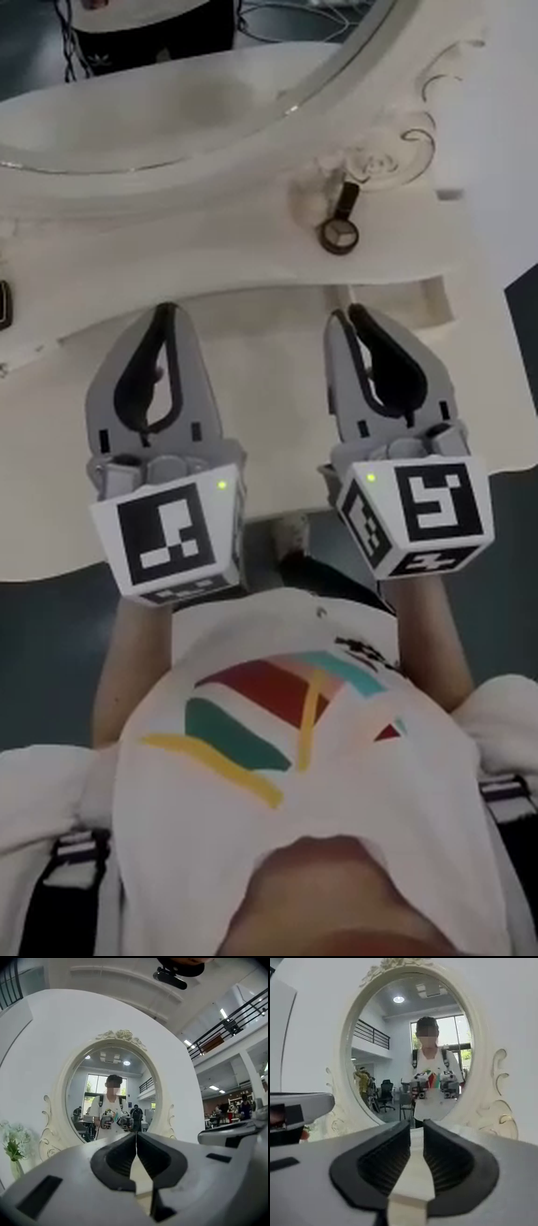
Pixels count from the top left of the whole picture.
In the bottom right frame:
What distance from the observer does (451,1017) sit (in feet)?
1.088

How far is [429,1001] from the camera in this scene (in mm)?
352

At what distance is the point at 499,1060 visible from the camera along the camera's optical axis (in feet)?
0.881

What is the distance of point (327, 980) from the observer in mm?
501

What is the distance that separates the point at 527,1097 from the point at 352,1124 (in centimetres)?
55.5

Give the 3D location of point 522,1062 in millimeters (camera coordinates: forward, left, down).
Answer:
(260, -321, -62)

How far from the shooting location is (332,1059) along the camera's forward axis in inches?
18.13

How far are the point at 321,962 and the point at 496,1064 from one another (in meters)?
1.294

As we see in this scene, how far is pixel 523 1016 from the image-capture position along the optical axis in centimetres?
23.8

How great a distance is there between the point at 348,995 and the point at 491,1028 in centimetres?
57.4

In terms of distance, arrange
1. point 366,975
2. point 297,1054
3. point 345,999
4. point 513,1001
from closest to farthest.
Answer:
point 513,1001 < point 366,975 < point 345,999 < point 297,1054

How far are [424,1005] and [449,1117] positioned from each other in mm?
363

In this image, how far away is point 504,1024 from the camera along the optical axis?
0.258m

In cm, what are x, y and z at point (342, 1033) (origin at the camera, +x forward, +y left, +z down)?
(43.7, 24.6, -21.6)

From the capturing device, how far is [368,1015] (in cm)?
44.0

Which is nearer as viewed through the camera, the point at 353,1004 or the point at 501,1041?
the point at 501,1041

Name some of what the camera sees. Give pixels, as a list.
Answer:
- person (430, 1066)
